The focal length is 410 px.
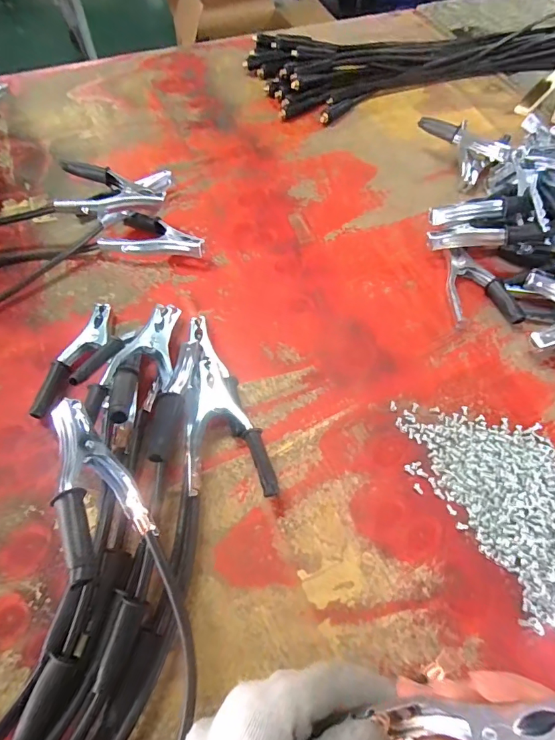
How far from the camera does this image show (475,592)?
14.31 inches

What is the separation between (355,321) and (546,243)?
10.81 inches

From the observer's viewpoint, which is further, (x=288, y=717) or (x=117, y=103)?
(x=117, y=103)

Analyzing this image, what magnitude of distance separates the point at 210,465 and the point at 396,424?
0.198m

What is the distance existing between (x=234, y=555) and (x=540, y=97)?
3.032 feet

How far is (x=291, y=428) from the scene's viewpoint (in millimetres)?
437

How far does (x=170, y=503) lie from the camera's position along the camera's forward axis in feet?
1.297

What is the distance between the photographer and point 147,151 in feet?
2.216

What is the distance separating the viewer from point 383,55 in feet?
2.572

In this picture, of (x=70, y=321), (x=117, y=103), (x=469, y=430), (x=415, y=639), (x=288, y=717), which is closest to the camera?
(x=288, y=717)

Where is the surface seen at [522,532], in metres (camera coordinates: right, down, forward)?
(0.222, 0.147, 0.375)

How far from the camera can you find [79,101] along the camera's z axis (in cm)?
74.2

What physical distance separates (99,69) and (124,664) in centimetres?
96.7

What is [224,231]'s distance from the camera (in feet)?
1.917

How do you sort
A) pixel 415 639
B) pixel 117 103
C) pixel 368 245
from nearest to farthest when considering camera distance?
1. pixel 415 639
2. pixel 368 245
3. pixel 117 103

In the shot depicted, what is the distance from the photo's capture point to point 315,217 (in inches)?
23.68

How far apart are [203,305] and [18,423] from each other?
0.785 ft

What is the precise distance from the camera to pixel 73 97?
0.747 m

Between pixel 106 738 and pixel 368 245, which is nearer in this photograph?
pixel 106 738

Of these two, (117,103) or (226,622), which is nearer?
(226,622)

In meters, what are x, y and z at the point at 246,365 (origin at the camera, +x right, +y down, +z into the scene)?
(-0.035, -0.006, 0.476)

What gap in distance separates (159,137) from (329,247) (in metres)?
0.371

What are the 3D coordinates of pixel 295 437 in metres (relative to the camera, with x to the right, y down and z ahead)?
(0.019, 0.070, 0.432)
